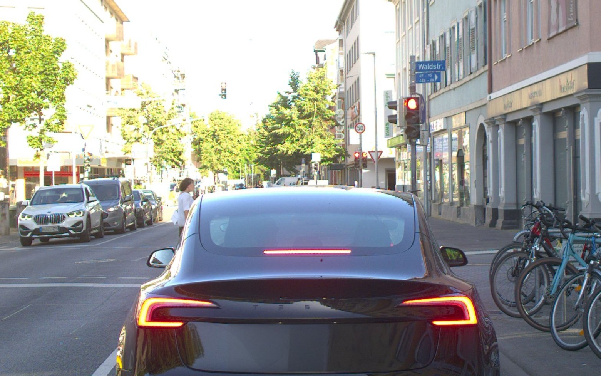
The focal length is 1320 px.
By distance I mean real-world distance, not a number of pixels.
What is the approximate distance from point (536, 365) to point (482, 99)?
33856 mm

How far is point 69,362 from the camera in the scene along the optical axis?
11007 mm

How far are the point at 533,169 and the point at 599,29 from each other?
33.3 feet

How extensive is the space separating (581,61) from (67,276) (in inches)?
536

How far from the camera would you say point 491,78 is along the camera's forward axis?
138 feet

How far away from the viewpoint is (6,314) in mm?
15191

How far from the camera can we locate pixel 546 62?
33.2m

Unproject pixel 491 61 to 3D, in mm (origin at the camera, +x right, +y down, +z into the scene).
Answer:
(6074, -4012, 42063)

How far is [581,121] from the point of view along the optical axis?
30081 mm

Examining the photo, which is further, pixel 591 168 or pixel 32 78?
pixel 32 78

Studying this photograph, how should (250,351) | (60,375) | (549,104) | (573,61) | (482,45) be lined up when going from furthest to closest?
(482,45) > (549,104) > (573,61) > (60,375) > (250,351)

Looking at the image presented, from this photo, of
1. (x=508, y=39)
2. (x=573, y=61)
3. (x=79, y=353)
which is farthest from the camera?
(x=508, y=39)

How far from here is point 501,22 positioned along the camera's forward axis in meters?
39.4

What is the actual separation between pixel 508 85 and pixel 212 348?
33.7 metres

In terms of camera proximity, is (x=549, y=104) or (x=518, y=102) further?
(x=518, y=102)

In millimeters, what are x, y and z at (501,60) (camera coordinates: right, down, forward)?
(6009, -3788, 39413)

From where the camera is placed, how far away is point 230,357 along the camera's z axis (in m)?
5.80

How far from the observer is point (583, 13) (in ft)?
94.6

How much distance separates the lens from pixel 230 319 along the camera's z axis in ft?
18.9

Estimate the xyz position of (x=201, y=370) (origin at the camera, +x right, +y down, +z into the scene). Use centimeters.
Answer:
(-43, 79, 576)

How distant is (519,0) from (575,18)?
713cm

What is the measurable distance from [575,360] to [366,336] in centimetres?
540
